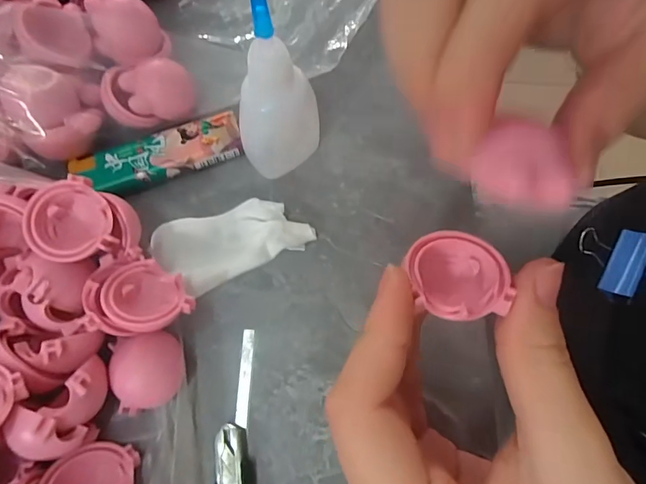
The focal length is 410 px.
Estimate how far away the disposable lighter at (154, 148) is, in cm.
19.3
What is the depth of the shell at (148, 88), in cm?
19.1
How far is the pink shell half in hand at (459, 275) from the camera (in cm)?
12.7
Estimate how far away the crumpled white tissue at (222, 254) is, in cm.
18.1
